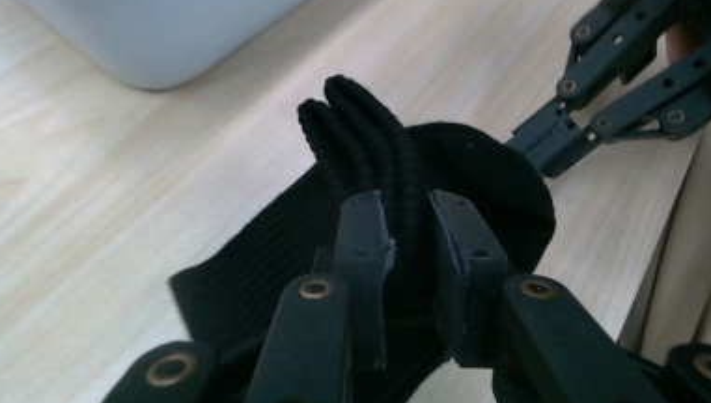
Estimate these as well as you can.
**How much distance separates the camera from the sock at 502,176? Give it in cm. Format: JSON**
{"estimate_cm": 15.4}

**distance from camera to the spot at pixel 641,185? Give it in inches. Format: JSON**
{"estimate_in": 8.0}

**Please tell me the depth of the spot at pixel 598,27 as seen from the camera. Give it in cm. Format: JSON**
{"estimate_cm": 15.9}

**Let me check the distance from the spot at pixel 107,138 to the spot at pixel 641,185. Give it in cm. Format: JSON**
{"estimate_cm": 26.0}

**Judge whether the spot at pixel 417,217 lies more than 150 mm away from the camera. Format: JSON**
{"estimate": false}

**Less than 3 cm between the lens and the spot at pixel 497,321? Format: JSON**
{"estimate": false}

